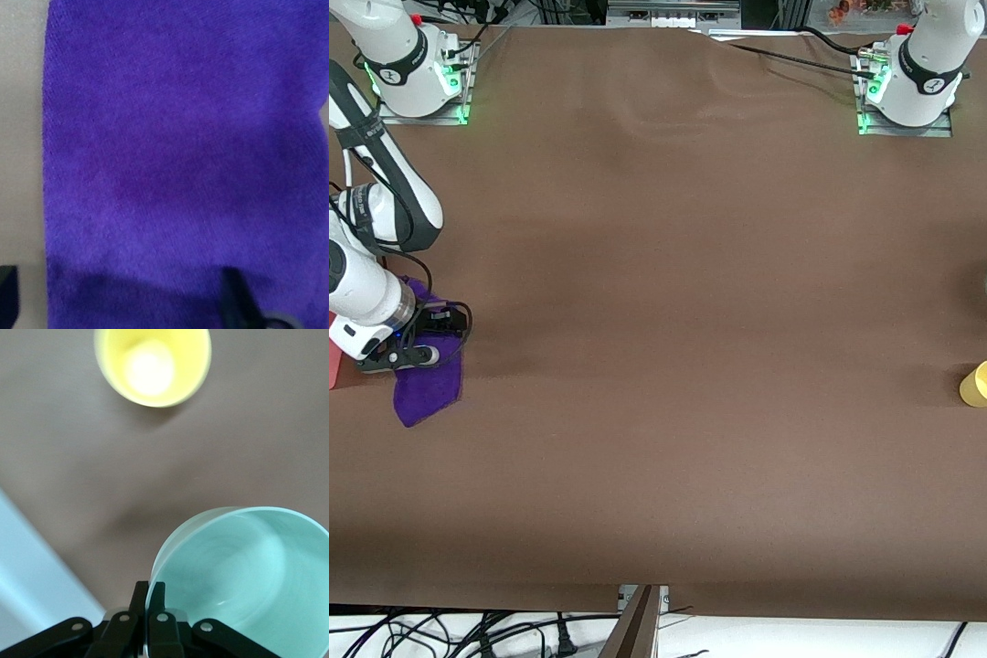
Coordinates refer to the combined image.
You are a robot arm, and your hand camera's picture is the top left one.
the cloth at pixel x=193, y=168 side-to-side offset from the fingertips - right 2.9 cm
fingers-to-cloth at pixel x=193, y=168 vertical offset, gripper frame - up 5.0 cm
